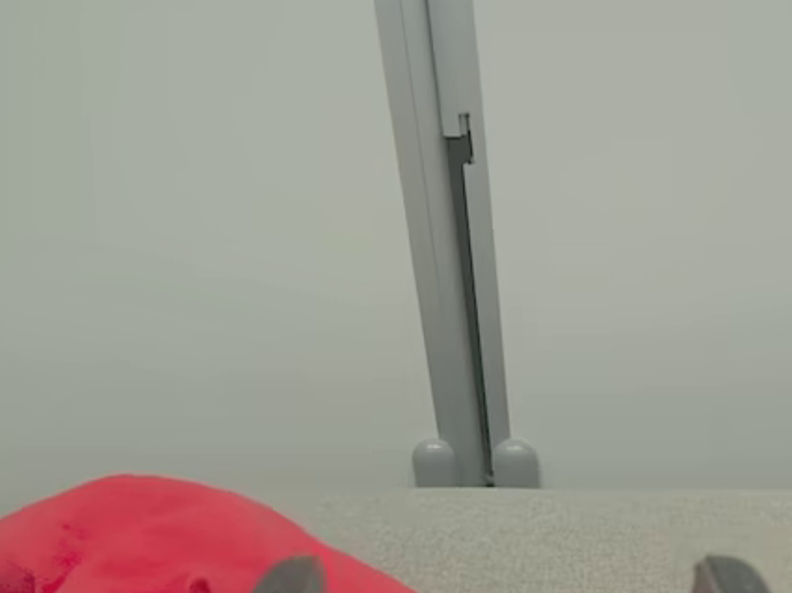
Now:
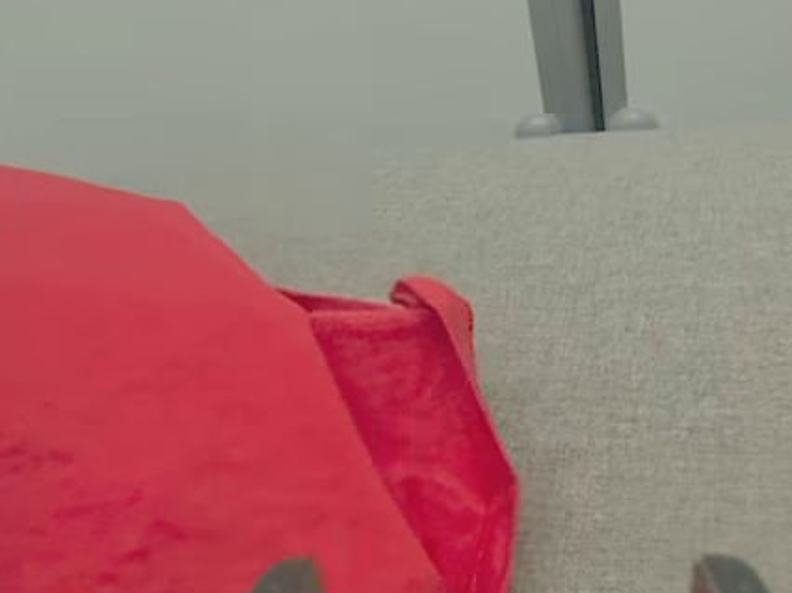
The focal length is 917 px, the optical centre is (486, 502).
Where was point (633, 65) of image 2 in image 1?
[514, 401]
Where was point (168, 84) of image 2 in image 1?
[99, 392]
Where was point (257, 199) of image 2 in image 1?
hidden
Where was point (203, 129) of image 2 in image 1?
[128, 431]
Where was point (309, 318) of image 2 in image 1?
out of view
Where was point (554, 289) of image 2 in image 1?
out of view
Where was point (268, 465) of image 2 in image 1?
out of view
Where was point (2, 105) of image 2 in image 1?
out of view
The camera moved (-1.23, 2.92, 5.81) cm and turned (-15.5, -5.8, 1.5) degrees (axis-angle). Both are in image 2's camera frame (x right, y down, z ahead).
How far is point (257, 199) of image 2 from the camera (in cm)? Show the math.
In image 1: hidden, so can't triangulate
Depth by eye ≈ 38.1 cm
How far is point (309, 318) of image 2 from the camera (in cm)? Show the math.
In image 1: out of view, so can't triangulate
Depth by eye ≈ 21.8 cm
